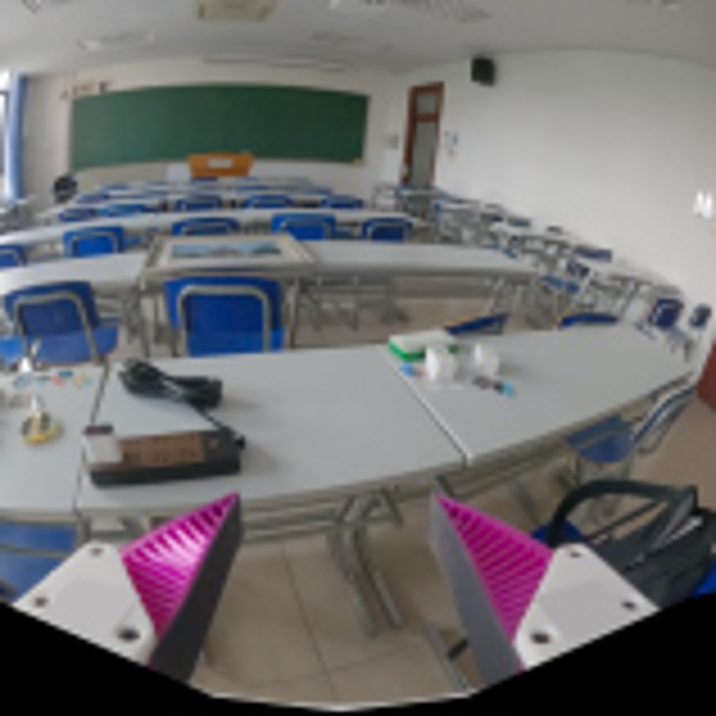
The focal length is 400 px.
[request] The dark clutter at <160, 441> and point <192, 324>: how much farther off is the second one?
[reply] Point <192, 324> is 0.70 metres farther back.
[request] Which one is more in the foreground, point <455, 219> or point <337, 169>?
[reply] Point <455, 219> is the nearer one.
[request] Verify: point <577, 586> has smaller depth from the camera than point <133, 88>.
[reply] Yes.
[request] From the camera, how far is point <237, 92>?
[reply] It's roughly 5.63 metres from the lens.
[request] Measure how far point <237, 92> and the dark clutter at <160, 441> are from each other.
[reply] Looks like 7.25 metres.
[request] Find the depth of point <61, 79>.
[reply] The camera is 3.90 metres from point <61, 79>.
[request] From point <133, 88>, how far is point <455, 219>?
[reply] approx 5.82 metres
